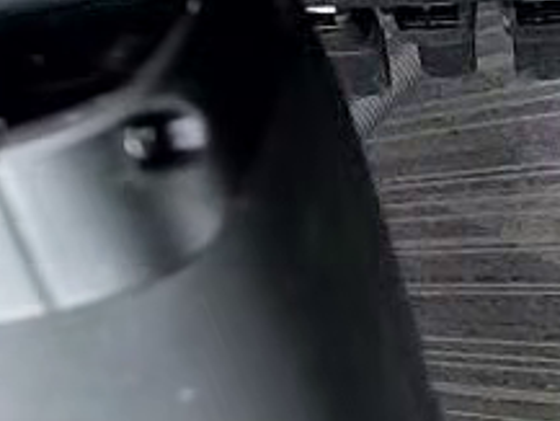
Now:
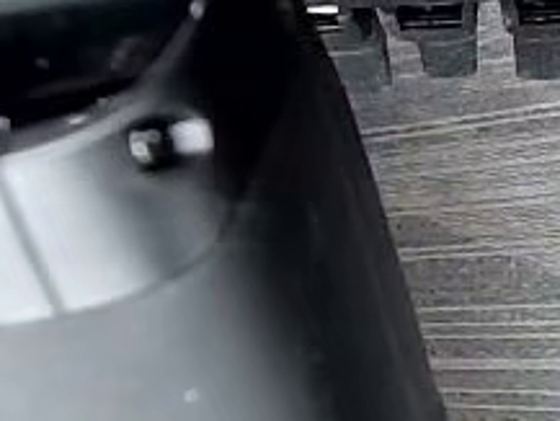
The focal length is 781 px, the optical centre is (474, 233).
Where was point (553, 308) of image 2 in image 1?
out of view
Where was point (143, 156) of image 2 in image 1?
on the gripper
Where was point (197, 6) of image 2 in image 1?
on the gripper
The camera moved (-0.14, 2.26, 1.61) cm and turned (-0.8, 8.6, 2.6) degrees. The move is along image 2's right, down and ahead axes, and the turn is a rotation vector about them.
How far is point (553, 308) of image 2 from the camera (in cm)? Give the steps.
In image 1: out of view, so can't triangulate
Estimated depth ≈ 68.9 cm
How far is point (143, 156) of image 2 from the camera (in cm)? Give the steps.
In image 1: it moves with the camera, so can't triangulate
Estimated depth ≈ 4.5 cm
